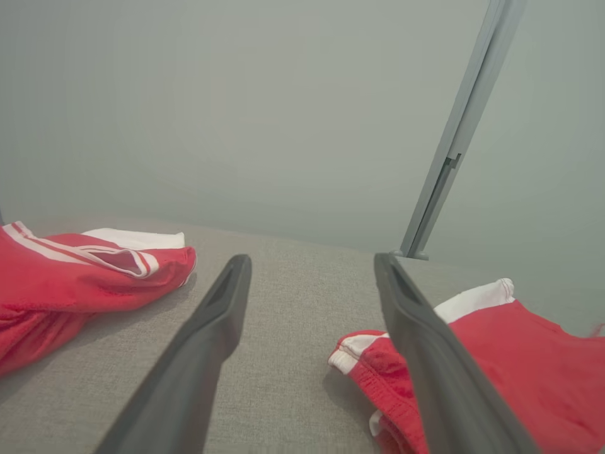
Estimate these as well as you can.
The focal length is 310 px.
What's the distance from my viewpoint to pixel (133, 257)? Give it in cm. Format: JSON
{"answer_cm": 24.9}

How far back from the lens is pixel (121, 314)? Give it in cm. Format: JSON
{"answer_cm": 26.7}

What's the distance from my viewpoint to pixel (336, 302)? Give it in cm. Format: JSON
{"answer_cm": 32.7}

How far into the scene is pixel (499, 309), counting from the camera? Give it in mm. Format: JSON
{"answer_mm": 335}

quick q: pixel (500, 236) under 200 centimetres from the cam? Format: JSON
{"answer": true}

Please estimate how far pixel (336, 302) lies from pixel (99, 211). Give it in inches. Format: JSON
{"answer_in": 24.4}

